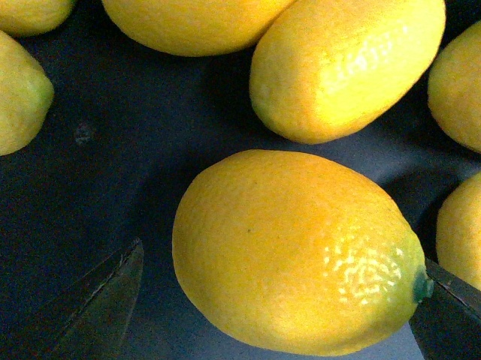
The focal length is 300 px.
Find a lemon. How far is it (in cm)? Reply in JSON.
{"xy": [293, 251], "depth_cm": 7.5}
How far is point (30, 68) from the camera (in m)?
0.118
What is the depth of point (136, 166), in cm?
14.1
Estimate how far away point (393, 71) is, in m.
0.093
